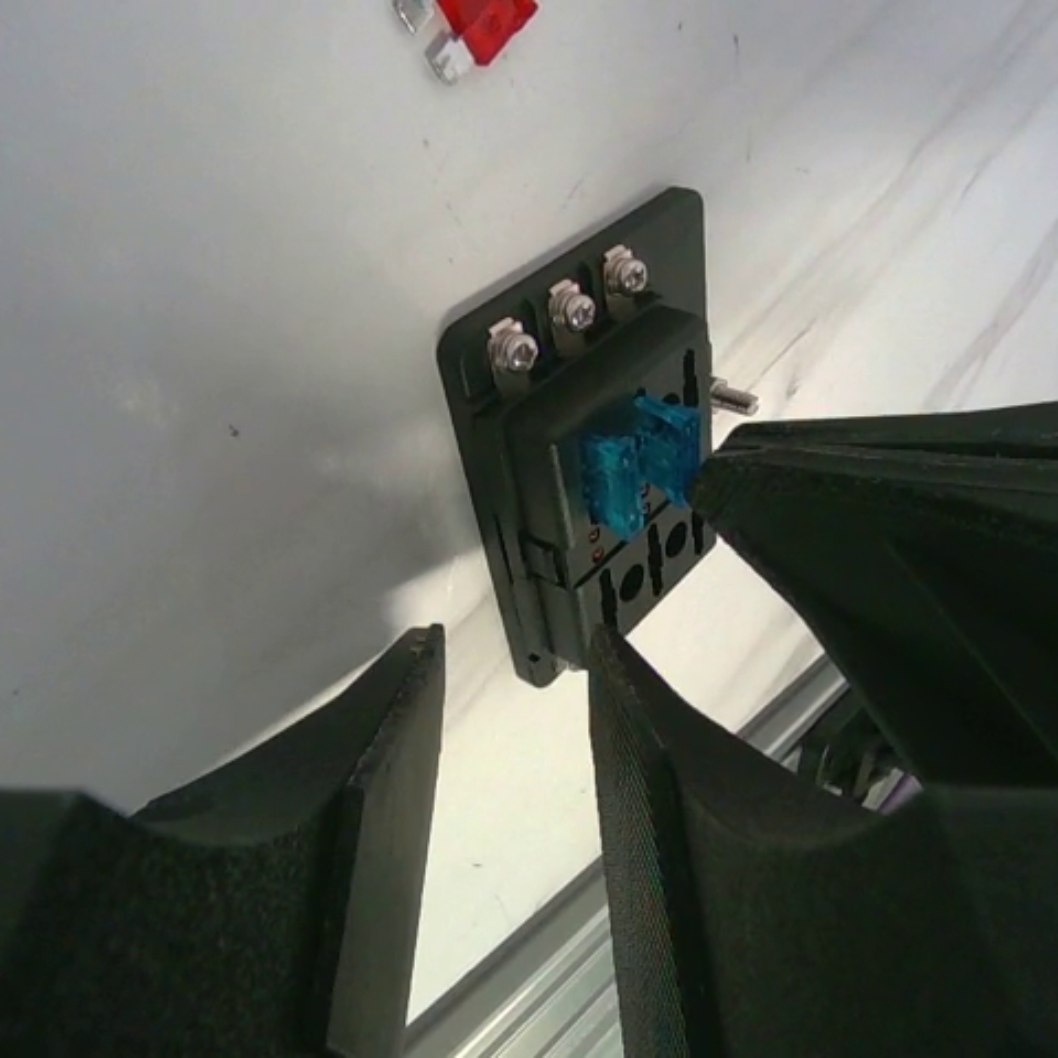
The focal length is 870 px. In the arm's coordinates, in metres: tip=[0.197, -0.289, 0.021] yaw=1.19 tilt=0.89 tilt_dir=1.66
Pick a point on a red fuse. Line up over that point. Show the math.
Red fuse: at (474, 42)
Where the gripper would land: (424, 605)
Gap right in the picture ≈ 0.015 m
Gap up in the picture ≈ 0.090 m
Picture right, in the arm's axes = (cos(yaw), sin(yaw)) = (cos(1.19), sin(1.19)) = (0.372, 0.928)
Picture up, in the arm's axes = (-sin(yaw), cos(yaw)) = (-0.928, 0.372)
Move = gap right × picture right + gap up × picture up = 0.015 × (0.372, 0.928) + 0.090 × (-0.928, 0.372) = (-0.078, 0.047) m
New position = tip + move = (0.197, -0.289) + (-0.078, 0.047) = (0.119, -0.242) m
Length of the move = √((-0.078)² + 0.047²) = 0.091 m
Lined up to begin with (within 0.02 m)? 0.091 ≥ 0.02, so no
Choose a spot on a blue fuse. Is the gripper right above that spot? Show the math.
Blue fuse: at (671, 428)
Where the gripper would land: (424, 605)
Gap right in the picture ≈ 0.036 m
Gap up in the picture ≈ 0.031 m
Picture right, in the arm's axes = (cos(yaw), sin(yaw)) = (cos(1.19), sin(1.19)) = (0.372, 0.928)
Picture up, in the arm's axes = (-sin(yaw), cos(yaw)) = (-0.928, 0.372)
Move = gap right × picture right + gap up × picture up = 0.036 × (0.372, 0.928) + 0.031 × (-0.928, 0.372) = (-0.015, 0.045) m
New position = tip + move = (0.197, -0.289) + (-0.015, 0.045) = (0.182, -0.244) m
Length of the move = √((-0.015)² + 0.045²) = 0.047 m
Lined up (within 0.02 m)? 0.047 ≥ 0.02, so no
